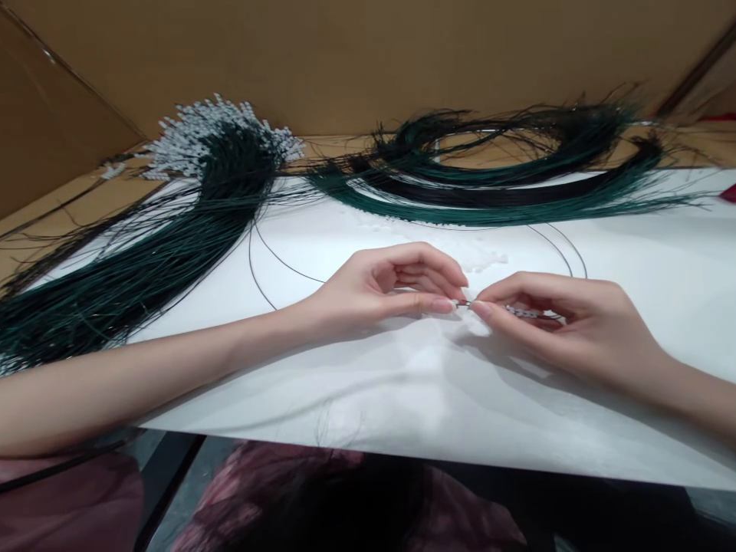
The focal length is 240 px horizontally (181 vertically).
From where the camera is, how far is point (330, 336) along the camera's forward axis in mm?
165

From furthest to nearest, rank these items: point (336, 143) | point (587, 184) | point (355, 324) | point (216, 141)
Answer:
1. point (336, 143)
2. point (216, 141)
3. point (587, 184)
4. point (355, 324)

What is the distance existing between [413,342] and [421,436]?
0.076 m

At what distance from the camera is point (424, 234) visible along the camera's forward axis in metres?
0.264

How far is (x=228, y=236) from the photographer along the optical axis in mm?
303

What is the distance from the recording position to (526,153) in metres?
0.333

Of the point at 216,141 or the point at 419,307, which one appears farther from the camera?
the point at 216,141

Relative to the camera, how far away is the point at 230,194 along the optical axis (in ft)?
1.042

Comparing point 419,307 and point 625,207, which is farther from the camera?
point 625,207

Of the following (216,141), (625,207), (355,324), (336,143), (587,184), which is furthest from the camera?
(336,143)

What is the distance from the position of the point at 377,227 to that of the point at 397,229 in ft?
0.084

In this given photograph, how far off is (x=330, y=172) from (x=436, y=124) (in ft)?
0.726

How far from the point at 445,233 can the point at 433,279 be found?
0.114 m

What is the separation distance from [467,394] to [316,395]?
0.346 feet

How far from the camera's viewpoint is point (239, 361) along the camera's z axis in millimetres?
172

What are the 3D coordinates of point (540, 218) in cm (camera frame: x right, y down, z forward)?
(19.1, -8.6, 25.1)

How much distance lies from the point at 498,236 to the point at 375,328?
179 millimetres

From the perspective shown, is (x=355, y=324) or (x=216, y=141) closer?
(x=355, y=324)

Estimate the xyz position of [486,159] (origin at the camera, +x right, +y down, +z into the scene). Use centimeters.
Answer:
(17.2, -22.5, 33.9)

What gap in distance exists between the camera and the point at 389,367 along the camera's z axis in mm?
178

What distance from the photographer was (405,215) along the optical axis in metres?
0.290

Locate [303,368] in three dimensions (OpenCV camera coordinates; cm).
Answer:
(-4.8, 9.4, 18.9)

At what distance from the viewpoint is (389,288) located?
198 mm
